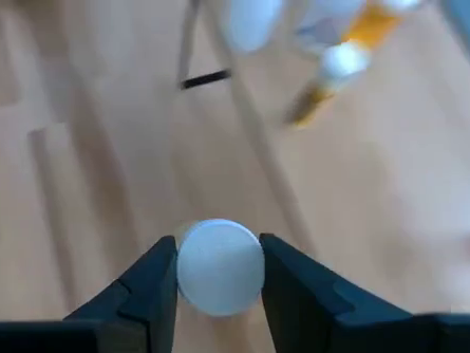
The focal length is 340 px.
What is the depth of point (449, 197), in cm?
24.3
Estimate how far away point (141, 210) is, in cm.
37.1
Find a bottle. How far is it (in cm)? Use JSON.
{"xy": [345, 57], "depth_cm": 17.9}
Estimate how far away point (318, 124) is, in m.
0.25
